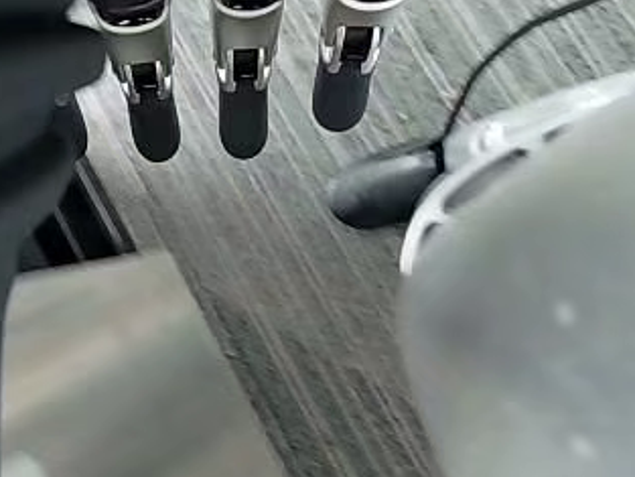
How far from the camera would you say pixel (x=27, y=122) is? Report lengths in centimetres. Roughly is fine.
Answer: approx. 6 cm
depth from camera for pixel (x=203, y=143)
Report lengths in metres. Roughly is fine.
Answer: approx. 0.68 m
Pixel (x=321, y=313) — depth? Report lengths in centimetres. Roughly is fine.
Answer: approx. 67 cm
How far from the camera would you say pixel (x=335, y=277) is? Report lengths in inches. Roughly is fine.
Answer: approx. 26 in
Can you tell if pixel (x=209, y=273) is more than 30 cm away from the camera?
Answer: yes
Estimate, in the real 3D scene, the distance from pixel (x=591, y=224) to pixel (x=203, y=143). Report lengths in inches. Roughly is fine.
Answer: approx. 22 in
